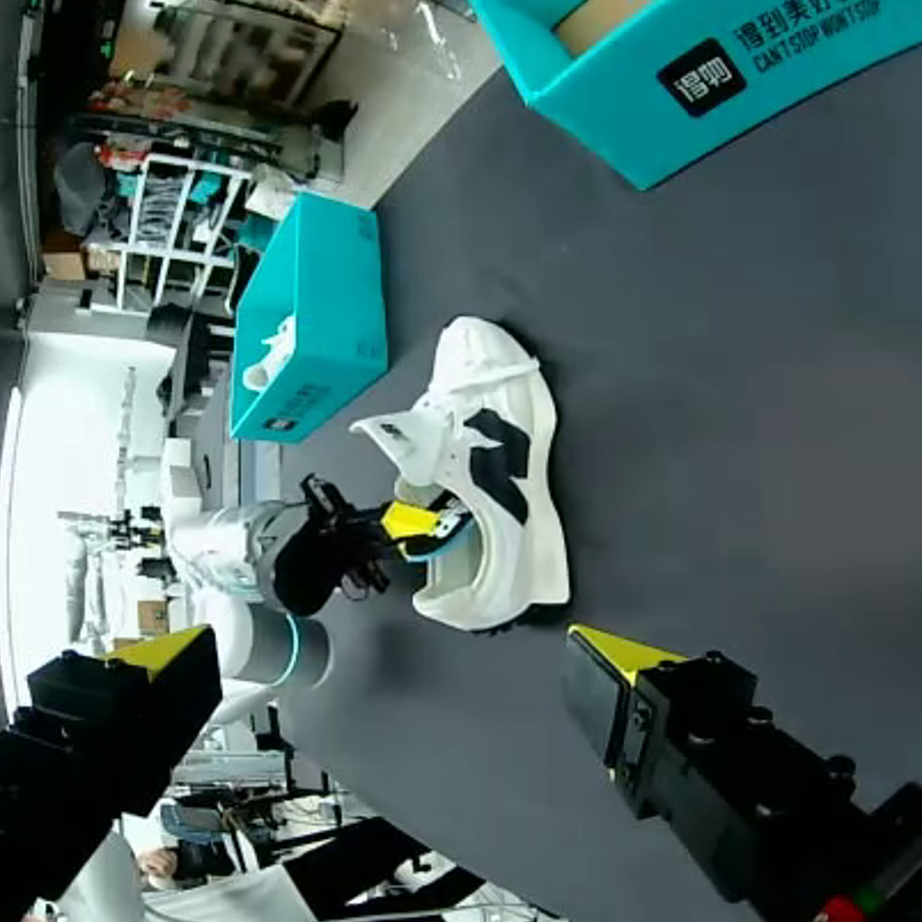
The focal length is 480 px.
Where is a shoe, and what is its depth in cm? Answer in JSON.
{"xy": [478, 434], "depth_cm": 38.5}
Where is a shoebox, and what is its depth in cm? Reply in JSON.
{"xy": [319, 274], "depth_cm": 63.5}
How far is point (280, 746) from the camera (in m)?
2.125
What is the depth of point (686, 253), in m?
0.288
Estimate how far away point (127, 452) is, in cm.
377.7
